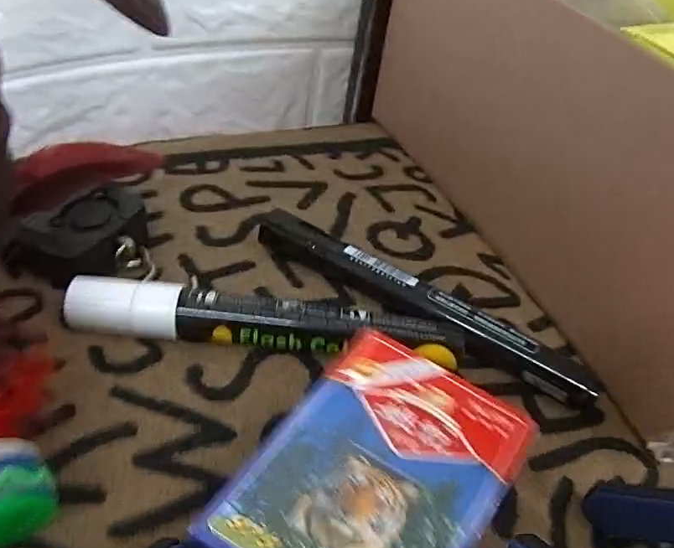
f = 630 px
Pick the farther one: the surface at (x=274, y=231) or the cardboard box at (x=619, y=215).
That would be the surface at (x=274, y=231).
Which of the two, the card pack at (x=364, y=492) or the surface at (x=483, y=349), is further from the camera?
The surface at (x=483, y=349) is the farther one.
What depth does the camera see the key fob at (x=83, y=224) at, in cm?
I'd estimate 22.9 cm.
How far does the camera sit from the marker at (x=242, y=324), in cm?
20.7 cm from the camera.
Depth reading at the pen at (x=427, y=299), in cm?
22.6 cm.
